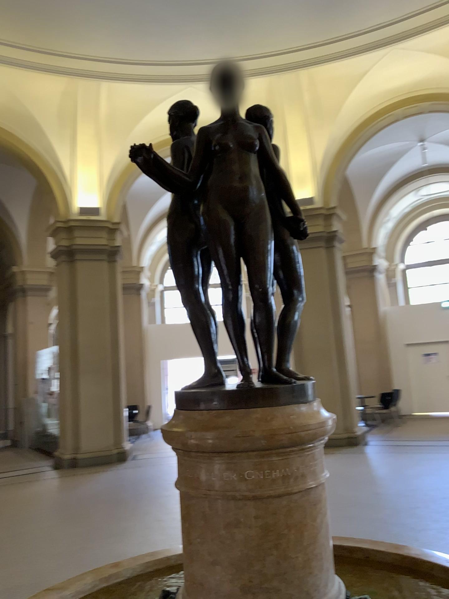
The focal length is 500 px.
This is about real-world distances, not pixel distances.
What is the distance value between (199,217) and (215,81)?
0.41 m

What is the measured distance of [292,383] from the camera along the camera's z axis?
1411 mm

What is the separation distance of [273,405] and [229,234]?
50 cm

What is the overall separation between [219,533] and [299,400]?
1.35ft

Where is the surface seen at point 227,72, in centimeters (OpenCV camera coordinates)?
(0, -67, 149)

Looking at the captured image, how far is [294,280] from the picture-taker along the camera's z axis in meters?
1.71

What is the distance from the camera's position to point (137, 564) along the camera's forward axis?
2.20 metres

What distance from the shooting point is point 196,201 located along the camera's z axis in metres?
1.58

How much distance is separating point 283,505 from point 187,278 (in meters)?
0.73

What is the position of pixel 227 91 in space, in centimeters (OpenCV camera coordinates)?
(0, -61, 148)

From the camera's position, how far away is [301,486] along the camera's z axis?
4.47ft

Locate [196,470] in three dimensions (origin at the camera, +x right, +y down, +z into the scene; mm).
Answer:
(-80, 478, 1386)

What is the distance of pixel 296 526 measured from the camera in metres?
1.33

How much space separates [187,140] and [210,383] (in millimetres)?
785

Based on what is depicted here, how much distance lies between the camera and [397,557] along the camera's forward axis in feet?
6.82

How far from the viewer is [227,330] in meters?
1.48

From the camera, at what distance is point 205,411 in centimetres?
138
